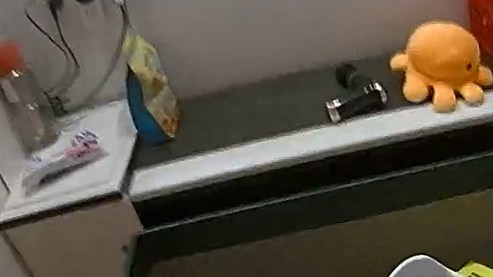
In reality, the orange plush toy is 16.3 cm wide.
